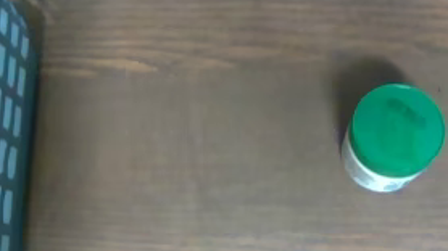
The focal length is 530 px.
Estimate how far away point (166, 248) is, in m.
0.445
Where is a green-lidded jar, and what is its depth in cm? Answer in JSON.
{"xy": [395, 129], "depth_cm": 37.3}
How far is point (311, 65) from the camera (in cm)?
48.3
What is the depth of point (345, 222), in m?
0.438
